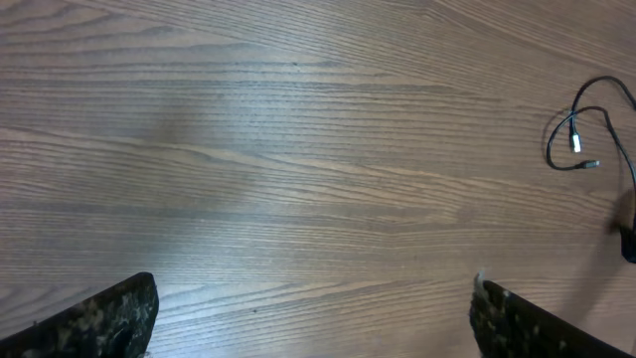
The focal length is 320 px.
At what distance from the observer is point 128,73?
12.73 inches

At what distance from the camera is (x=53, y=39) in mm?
300

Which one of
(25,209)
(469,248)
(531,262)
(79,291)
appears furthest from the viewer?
(531,262)

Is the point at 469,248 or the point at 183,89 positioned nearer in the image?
the point at 183,89

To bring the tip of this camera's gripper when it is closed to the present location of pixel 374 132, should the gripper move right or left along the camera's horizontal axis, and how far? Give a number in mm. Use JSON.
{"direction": "right", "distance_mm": 72}

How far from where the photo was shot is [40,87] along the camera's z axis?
0.303 meters

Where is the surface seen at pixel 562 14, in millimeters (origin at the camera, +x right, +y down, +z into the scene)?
(368, -249, 483)

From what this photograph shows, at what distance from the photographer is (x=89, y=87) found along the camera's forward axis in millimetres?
315

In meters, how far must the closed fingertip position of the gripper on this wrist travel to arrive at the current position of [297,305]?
0.359

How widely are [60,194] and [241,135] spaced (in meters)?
0.191

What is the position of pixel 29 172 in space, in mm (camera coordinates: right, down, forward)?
(-283, -7, 312)

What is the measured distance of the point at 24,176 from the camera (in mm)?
311

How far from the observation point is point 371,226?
1.447 feet

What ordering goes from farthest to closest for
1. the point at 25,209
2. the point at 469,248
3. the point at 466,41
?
1. the point at 469,248
2. the point at 466,41
3. the point at 25,209

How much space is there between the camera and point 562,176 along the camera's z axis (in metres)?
0.542

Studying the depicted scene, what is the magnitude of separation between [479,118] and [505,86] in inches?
2.53

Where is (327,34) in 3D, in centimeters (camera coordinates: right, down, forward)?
(1.0, -17.1, 37.9)

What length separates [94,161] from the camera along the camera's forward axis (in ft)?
1.074

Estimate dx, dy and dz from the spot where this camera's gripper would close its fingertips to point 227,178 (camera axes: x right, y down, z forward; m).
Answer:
(-0.105, -0.035, 0.276)

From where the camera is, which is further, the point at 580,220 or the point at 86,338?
the point at 580,220

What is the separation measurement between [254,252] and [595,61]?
24.10 inches

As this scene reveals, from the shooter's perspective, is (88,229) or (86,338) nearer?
(86,338)

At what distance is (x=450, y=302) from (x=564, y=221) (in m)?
0.260

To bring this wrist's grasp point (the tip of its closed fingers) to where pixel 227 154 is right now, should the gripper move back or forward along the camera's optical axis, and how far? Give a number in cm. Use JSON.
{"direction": "forward", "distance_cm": 27.2}

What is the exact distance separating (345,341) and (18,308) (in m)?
0.384

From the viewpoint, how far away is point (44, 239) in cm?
32.5

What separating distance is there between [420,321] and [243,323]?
0.271m
